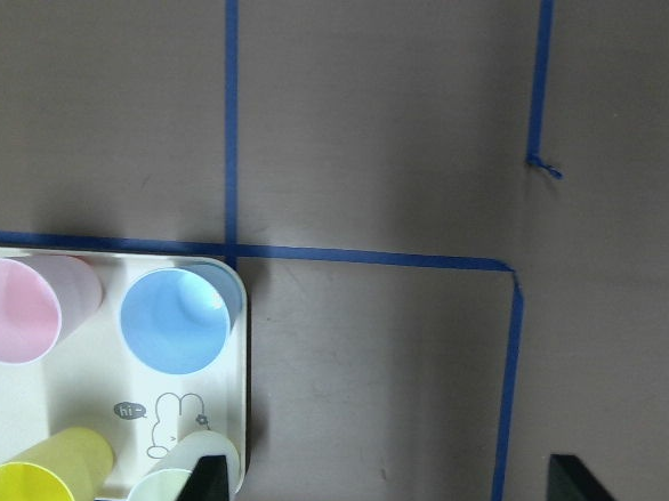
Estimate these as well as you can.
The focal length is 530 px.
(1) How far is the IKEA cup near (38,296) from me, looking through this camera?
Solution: It's roughly 17.0 inches from the lens.
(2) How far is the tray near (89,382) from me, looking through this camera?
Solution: It's roughly 18.0 inches from the lens.
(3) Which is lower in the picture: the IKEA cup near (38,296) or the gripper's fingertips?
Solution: The gripper's fingertips are lower in the picture.
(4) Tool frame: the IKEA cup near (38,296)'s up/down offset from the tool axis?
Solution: Target offset 0.4 inches up.
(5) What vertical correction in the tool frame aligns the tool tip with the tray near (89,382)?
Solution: Move the gripper 2.7 inches down.
